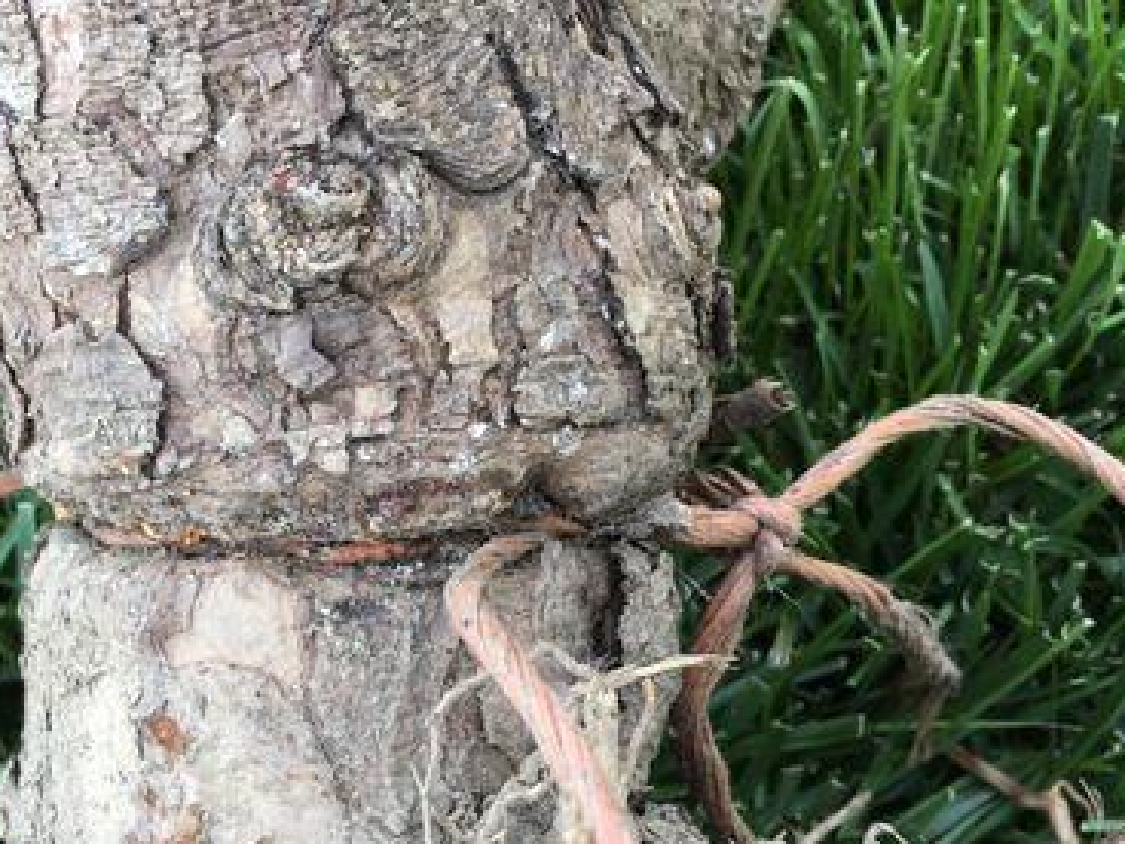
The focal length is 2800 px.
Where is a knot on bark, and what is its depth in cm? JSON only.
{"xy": [322, 230], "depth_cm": 40.6}
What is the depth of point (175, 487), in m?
0.429
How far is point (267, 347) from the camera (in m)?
0.418
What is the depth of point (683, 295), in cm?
44.2
